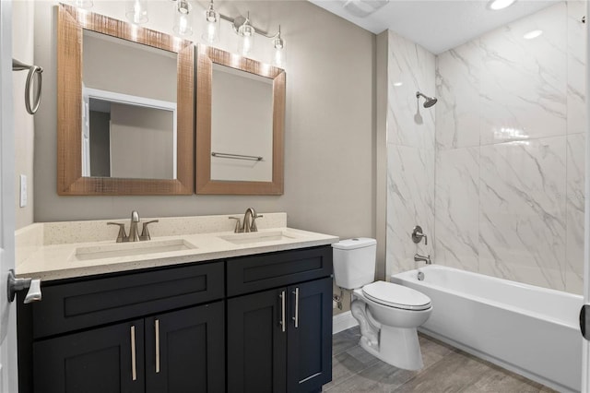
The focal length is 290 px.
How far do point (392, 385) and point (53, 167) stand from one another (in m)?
2.22

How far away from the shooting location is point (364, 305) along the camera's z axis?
2.26m

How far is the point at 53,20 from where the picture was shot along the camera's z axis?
1394 millimetres

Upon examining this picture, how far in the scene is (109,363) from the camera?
1.03 meters

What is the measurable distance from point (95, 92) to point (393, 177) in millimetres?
2322

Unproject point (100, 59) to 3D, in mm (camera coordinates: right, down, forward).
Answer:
(-1008, -711, 1495)

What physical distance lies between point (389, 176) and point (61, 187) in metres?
2.37

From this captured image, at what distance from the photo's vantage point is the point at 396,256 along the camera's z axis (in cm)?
274

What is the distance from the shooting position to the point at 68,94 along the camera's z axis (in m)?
1.42

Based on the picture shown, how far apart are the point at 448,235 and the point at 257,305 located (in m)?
2.42

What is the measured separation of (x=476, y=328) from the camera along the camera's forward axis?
2057mm

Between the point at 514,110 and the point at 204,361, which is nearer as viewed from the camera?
the point at 204,361

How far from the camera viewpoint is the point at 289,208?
220 centimetres

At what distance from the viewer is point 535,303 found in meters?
2.32

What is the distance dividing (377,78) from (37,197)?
2.68 metres

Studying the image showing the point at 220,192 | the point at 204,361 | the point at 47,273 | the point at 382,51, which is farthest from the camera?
the point at 382,51

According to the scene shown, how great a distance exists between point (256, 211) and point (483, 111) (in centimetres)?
236

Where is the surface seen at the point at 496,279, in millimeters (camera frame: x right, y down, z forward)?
(1803, 739, 2578)

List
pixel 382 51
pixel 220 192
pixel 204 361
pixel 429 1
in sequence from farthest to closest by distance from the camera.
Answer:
pixel 382 51 → pixel 429 1 → pixel 220 192 → pixel 204 361

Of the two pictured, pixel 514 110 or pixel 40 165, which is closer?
pixel 40 165

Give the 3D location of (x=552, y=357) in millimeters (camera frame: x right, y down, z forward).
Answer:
(1534, 957, 1714)

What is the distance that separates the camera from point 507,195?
2566 mm

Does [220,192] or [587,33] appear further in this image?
[220,192]
